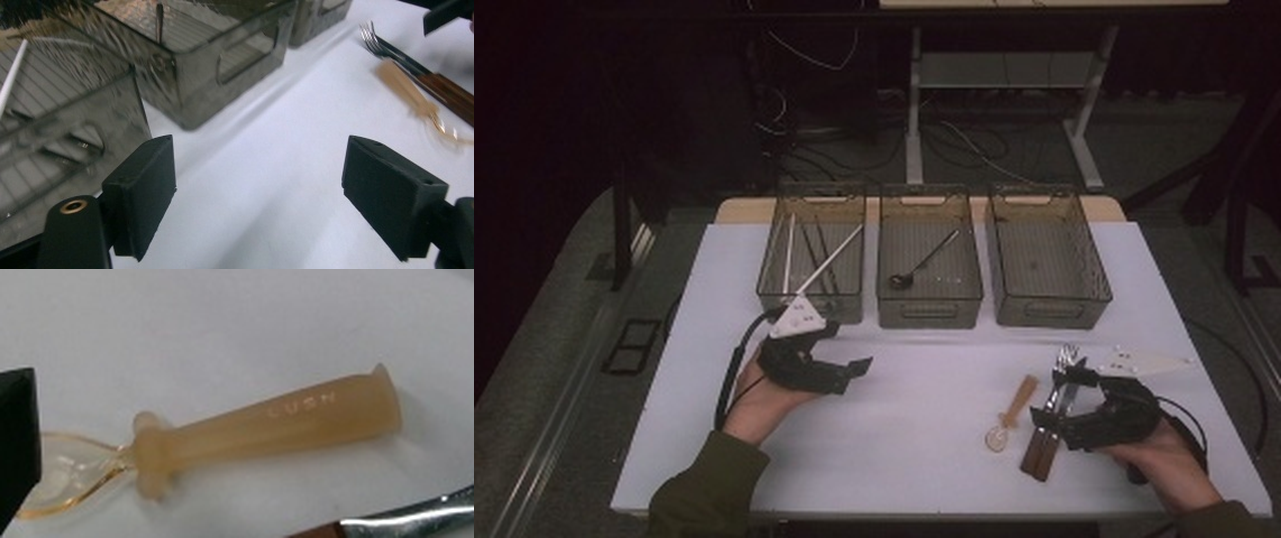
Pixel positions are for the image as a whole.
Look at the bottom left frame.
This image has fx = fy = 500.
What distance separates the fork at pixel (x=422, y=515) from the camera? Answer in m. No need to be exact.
0.14 metres

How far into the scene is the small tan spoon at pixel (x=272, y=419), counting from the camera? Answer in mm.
145 millimetres

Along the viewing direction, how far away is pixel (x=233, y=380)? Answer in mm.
172 millimetres

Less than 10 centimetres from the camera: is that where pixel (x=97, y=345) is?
no

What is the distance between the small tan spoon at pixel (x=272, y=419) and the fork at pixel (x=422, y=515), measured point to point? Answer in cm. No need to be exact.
5 centimetres

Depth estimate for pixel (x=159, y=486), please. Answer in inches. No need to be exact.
6 inches

